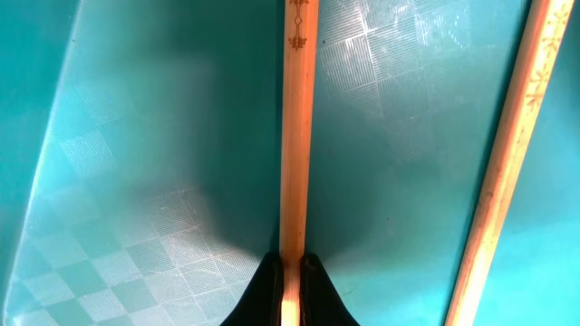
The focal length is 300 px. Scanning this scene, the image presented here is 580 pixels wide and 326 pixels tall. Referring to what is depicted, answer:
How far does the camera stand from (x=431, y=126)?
0.270ft

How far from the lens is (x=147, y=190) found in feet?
0.283

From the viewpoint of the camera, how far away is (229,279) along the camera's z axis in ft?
0.322

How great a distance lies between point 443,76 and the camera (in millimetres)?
78

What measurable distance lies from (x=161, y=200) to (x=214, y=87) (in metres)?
0.038

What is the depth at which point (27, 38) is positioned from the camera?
0.225 feet

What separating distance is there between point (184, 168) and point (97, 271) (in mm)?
48

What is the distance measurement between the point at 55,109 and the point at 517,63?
122mm

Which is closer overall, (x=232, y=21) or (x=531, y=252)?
(x=232, y=21)

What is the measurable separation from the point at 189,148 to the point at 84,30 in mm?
38

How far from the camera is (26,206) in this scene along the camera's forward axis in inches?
3.42

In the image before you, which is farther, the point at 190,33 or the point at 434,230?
the point at 434,230

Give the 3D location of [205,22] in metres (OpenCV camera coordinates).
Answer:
(-0.021, -0.035, 0.071)

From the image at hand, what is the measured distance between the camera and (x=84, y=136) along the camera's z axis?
0.080m

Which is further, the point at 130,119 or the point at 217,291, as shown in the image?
the point at 217,291

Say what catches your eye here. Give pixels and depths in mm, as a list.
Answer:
- teal tray [136,136]: 81 mm

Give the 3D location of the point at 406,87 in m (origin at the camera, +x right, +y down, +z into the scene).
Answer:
(0.031, -0.020, 0.078)

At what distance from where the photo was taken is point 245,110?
0.257 ft
